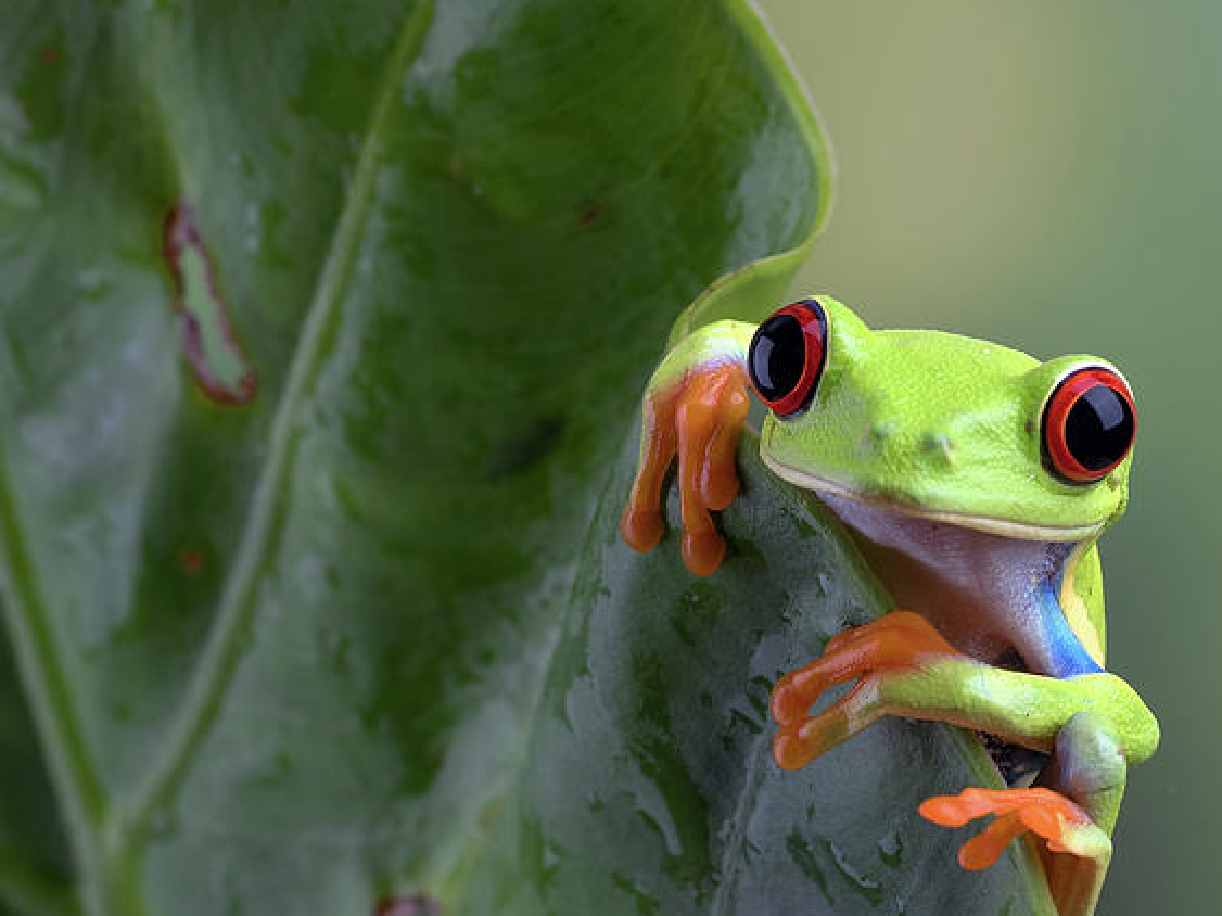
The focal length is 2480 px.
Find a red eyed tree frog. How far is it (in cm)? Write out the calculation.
Pixel: (943, 552)
Edge pixels: (773, 317), (1112, 845)
Span in pixels = sqrt((1112 - 773)^2 + (845 - 317)^2) = 627 px
Real span: about 3.3 cm
Distance from the camera = focal length * real span / span in pixels = 2480 * 3.3 / 627 = 13.1 cm
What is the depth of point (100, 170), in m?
0.146
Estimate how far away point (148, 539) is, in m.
0.148
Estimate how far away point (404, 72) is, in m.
0.146
